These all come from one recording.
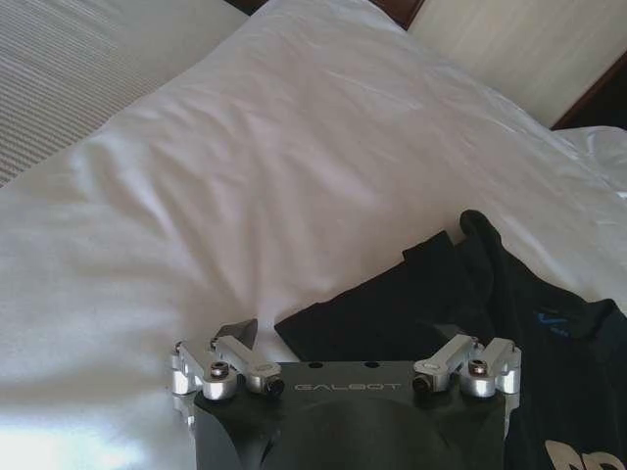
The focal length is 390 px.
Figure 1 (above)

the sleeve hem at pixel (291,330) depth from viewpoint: 21.0 centimeters
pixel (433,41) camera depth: 295.0 centimeters
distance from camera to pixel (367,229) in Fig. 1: 31.8 centimeters
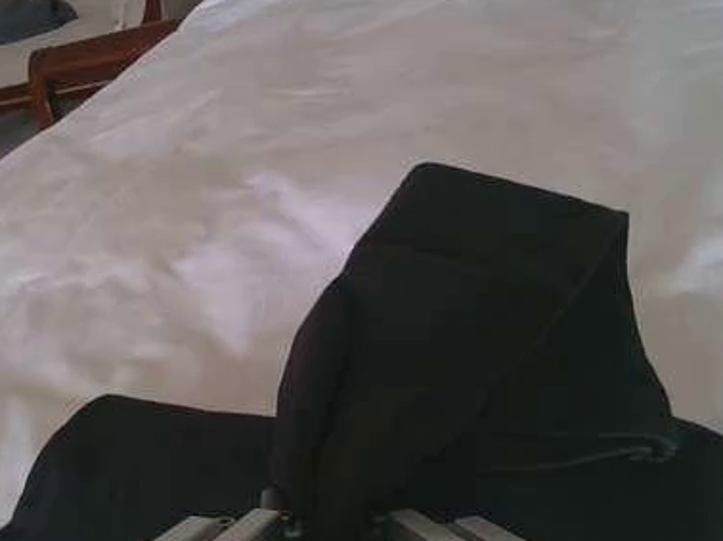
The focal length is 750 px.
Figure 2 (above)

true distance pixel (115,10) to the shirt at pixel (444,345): 317.8 centimeters
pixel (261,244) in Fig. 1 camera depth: 24.9 centimeters
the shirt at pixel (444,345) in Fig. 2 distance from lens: 20.2 centimeters
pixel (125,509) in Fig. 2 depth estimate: 27.7 centimeters
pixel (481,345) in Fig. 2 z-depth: 20.2 centimeters
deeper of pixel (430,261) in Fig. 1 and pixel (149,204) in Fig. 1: pixel (430,261) in Fig. 1
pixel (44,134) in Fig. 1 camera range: 46.2 centimeters
